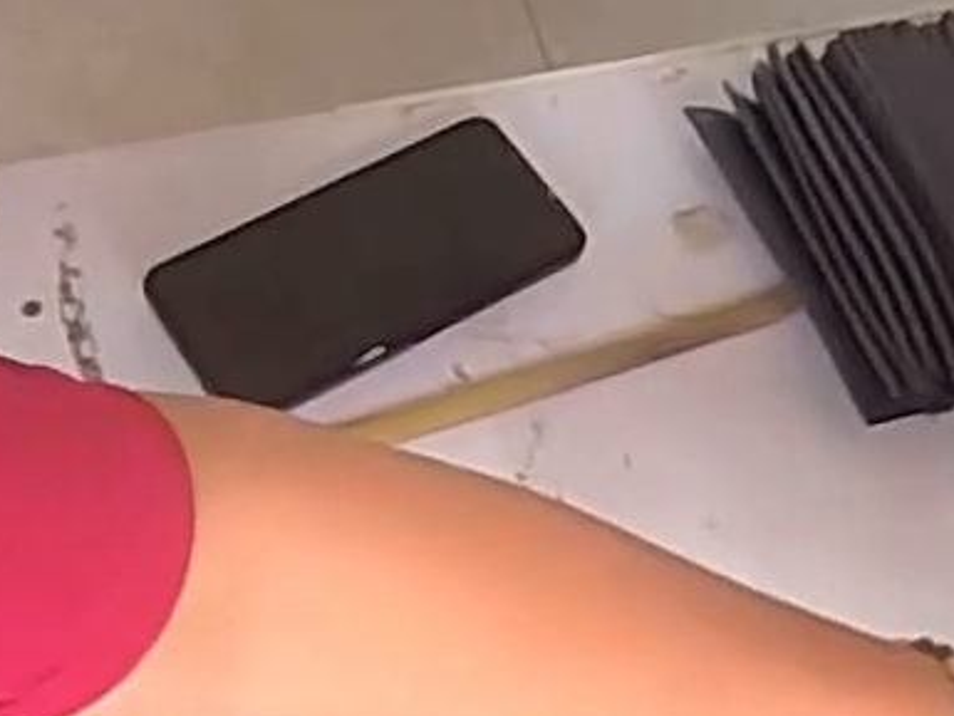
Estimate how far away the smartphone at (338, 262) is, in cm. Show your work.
Opposite edges: (183, 361), (545, 181)
Physical size parallel to the image plane ≈ 16.0 cm
Size in the image = √((545 - 183)² + (361 - 181)²) = 404 px
Focal length ≈ 1530 px
Depth = focal length · physical size / size in the image = 1530 · 16.0 / 404 = 60.6 cm
